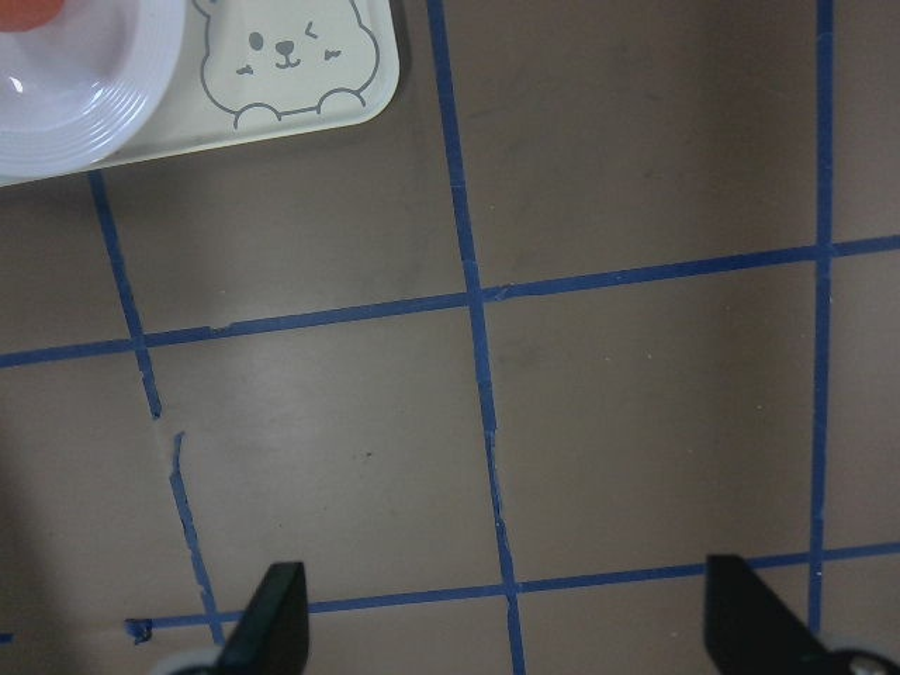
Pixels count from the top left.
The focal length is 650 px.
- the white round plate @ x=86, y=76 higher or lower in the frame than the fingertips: higher
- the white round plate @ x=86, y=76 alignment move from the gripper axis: left by 258 millimeters / up by 207 millimeters
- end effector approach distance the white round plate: 293 millimeters
